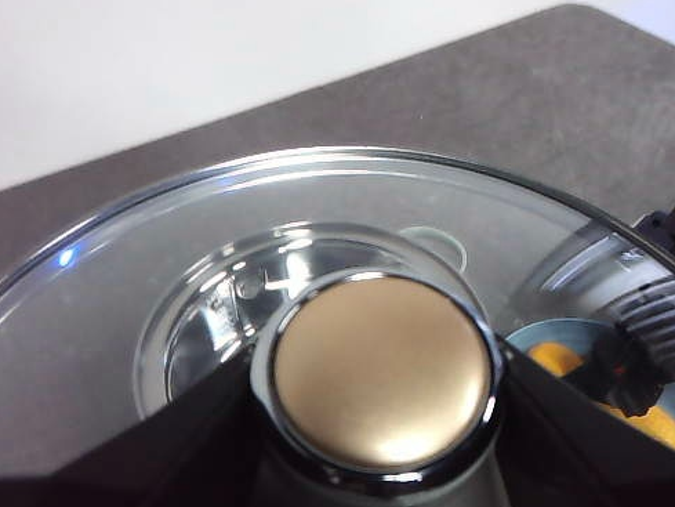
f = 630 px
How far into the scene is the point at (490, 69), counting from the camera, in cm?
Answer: 95.6 centimetres
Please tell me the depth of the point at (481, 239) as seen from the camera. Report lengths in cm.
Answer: 20.4 centimetres
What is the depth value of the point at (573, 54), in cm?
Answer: 98.5 centimetres
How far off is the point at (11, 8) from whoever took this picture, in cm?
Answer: 66.3 centimetres
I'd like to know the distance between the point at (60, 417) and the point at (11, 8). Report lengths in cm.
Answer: 62.3 centimetres
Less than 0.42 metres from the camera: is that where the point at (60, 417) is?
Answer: Yes
